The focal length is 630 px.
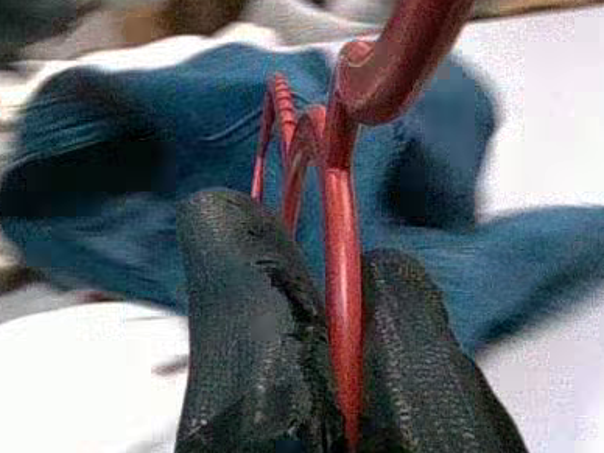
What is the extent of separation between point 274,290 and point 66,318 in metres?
0.307

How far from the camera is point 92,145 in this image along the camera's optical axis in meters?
0.334

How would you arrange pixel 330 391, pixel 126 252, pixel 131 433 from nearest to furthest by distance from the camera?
pixel 330 391 → pixel 131 433 → pixel 126 252

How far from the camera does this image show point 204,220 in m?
0.083

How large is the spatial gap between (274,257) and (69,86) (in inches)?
11.23

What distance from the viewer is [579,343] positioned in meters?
0.297

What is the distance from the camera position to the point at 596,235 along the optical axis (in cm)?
31.3

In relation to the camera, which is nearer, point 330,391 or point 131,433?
point 330,391

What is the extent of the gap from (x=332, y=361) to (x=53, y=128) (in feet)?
0.985

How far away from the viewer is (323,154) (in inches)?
3.54

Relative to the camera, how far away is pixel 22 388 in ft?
1.022

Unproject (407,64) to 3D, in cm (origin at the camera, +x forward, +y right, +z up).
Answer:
(6.3, 1.1, 1.6)

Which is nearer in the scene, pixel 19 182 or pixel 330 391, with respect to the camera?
pixel 330 391

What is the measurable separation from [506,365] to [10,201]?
27.2cm

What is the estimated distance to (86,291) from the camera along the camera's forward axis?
0.388m

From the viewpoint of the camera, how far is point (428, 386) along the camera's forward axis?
6.3 centimetres

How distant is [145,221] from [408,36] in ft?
1.016

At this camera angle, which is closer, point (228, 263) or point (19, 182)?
point (228, 263)

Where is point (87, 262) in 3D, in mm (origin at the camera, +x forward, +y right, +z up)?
(352, -122, -20)

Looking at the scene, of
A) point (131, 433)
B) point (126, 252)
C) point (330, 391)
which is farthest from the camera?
point (126, 252)

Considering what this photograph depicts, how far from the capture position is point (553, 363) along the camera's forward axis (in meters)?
0.289

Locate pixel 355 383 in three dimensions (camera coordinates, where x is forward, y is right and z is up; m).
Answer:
(0.069, 0.006, -0.017)

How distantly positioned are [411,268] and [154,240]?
0.290m
